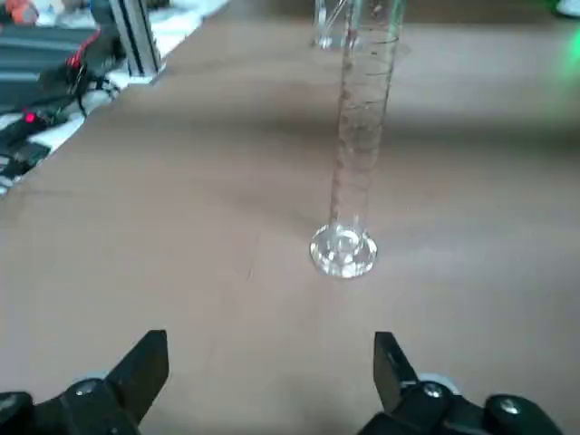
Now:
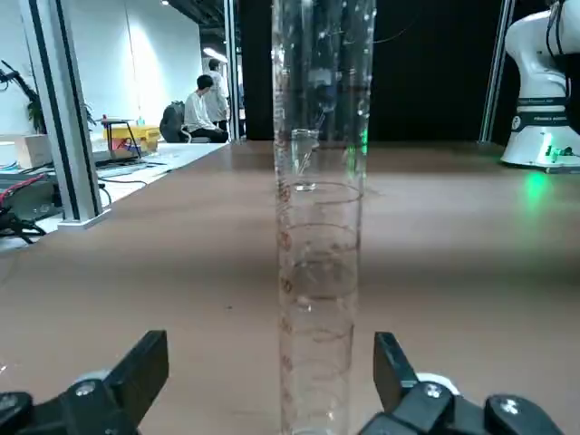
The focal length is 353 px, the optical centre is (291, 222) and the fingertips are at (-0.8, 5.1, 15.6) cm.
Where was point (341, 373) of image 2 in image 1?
[364, 190]
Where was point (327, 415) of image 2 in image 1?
[353, 217]
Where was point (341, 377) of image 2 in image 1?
[364, 192]
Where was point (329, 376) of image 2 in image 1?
[358, 191]
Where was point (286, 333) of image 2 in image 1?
[338, 170]
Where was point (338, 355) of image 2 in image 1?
[365, 179]
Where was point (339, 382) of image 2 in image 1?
[363, 195]
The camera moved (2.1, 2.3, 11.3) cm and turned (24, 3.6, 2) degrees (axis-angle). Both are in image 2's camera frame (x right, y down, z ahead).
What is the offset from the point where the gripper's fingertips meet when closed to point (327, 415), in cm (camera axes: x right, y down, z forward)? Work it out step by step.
Same point in image 1: (353, 217)
Lens distortion: too large to triangulate
Depth by eye ≈ 14.6 cm
Right of the camera = (x - centre x) · depth / focal length = (327 - 291) · 14.6 / 353 = 1.5 cm
Down from the camera = (y - centre y) · depth / focal length = (415 - 222) · 14.6 / 353 = 8.0 cm
Offset = (right, down, depth) - fingertips = (1.5, 8.0, 14.6) - (-0.8, 5.1, 15.6) = (2.3, 2.9, -1.0) cm
Is that point where the fingertips would close? no
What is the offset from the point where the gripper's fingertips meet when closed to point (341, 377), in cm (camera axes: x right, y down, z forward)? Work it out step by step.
Same point in image 1: (364, 192)
Lens distortion: small, but the point shifts too little to triangulate reliably
Depth by eye ≈ 14.2 cm
Right of the camera = (x - centre x) · depth / focal length = (341 - 291) · 14.2 / 353 = 2.0 cm
Down from the camera = (y - centre y) · depth / focal length = (377 - 222) · 14.2 / 353 = 6.2 cm
Offset = (right, down, depth) - fingertips = (2.0, 6.2, 14.2) - (-0.8, 5.1, 15.6) = (2.8, 1.1, -1.4) cm
Is that point where the fingertips would close? maybe
